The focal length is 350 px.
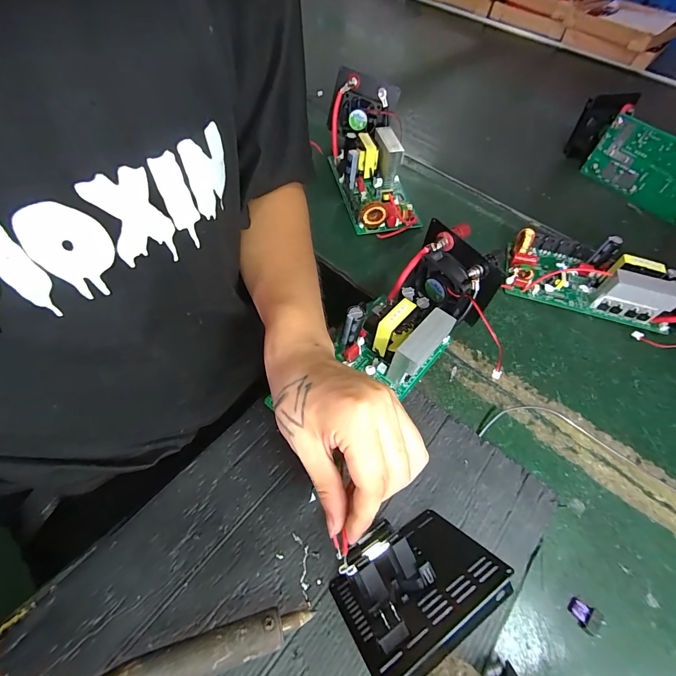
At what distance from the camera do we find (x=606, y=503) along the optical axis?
0.303 meters

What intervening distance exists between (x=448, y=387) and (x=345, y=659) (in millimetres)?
232

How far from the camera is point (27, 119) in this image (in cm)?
13.9

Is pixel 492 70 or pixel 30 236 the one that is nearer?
pixel 30 236

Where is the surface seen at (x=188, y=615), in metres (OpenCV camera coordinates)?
(-0.105, 0.195, 0.248)

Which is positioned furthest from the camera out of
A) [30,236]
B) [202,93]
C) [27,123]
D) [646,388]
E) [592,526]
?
[646,388]

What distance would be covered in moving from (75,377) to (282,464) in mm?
167

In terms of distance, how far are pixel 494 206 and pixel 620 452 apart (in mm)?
372

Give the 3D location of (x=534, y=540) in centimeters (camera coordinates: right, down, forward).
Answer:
(15.6, 16.1, 28.1)

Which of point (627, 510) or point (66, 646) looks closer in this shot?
point (66, 646)

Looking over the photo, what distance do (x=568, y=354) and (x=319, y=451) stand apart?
1.039 feet

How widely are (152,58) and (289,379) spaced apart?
18.4cm

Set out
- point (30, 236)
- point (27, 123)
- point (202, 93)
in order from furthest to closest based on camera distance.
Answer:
point (202, 93), point (30, 236), point (27, 123)

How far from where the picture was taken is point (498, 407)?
1.145ft

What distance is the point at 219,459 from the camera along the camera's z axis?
30.5cm

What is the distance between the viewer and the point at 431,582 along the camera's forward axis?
8.83 inches

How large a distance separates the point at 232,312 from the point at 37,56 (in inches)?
7.93

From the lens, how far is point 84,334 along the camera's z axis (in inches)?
8.28

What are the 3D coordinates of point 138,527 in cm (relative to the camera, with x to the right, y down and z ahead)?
(-15.4, 14.7, 27.3)

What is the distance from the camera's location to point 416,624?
205 millimetres

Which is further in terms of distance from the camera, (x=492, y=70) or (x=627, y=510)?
(x=492, y=70)

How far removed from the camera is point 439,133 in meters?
1.334

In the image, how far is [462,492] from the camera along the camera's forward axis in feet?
0.987
